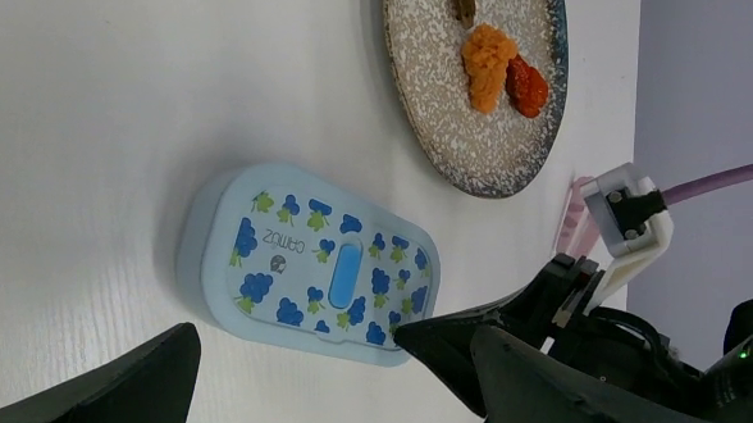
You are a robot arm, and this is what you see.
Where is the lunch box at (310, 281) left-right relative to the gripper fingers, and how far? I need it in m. From here, 0.019 meters to the left.
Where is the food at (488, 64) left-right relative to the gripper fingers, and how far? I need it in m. From here, 0.119 meters to the right.
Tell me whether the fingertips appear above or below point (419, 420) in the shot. The fingertips appear above point (419, 420) in the shot.
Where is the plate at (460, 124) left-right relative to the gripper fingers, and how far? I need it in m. From here, 0.101 meters to the right.
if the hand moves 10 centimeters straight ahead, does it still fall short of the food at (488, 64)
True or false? True.
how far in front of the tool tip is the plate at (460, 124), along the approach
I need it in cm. Roughly 30.0 centimeters ahead of the tips.
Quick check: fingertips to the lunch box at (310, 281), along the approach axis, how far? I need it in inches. About 4.1 inches along the axis.
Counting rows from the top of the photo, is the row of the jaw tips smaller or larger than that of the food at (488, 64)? The row number is larger for the jaw tips.
